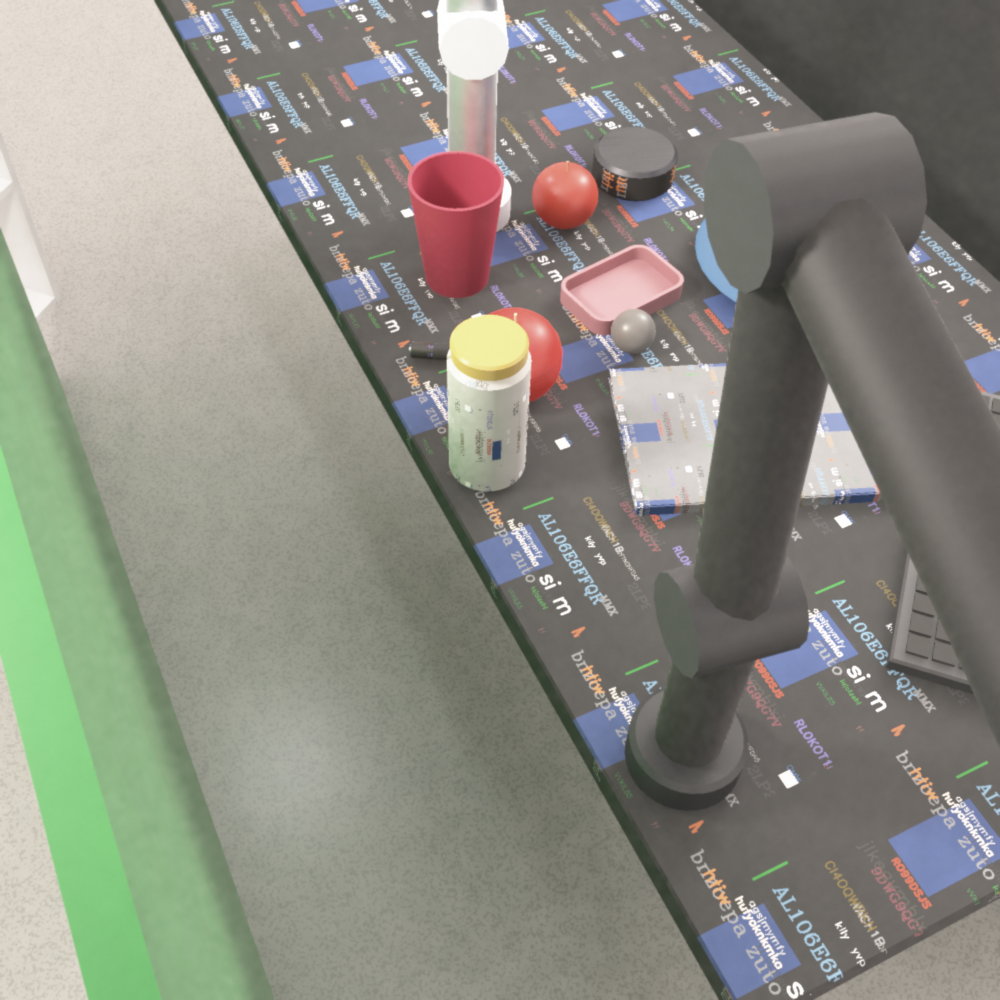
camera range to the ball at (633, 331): 103 cm
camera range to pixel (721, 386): 102 cm
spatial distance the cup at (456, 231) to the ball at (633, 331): 18 cm
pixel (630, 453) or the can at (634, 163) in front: pixel (630, 453)
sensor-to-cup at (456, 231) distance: 103 cm
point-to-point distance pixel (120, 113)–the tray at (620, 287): 184 cm
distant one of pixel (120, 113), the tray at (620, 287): pixel (120, 113)
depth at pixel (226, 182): 241 cm
